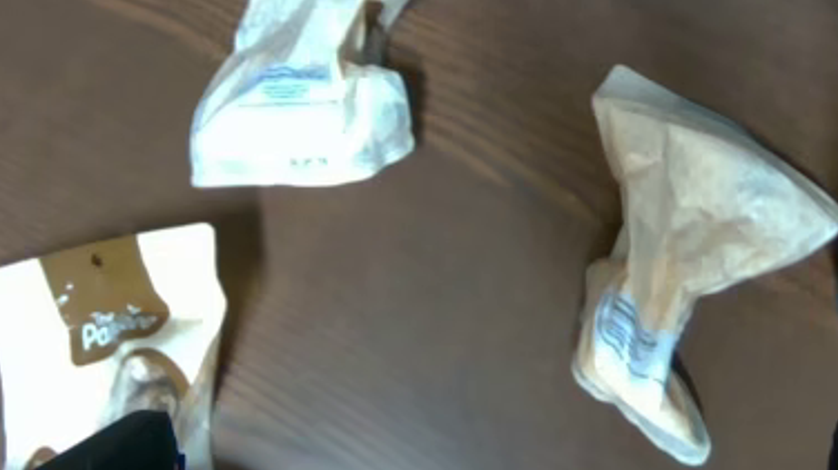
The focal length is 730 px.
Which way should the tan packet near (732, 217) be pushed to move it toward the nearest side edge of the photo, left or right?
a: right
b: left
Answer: a: right
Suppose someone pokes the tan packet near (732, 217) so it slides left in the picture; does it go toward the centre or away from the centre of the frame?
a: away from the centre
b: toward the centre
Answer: b: toward the centre
